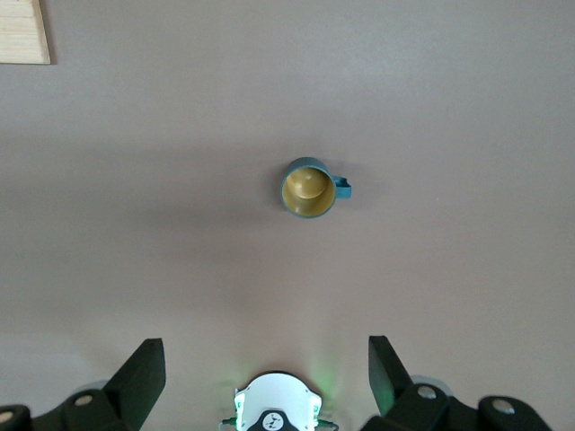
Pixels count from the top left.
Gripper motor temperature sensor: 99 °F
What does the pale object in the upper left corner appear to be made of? It appears to be made of wood.
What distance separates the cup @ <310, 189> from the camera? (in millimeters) roughly 600 millimeters
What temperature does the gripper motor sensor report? The gripper motor sensor reports a temperature of 99 °F.
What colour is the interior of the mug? The interior of the mug is a brownish yellow.
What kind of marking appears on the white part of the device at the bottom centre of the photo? A round black-and-white logo
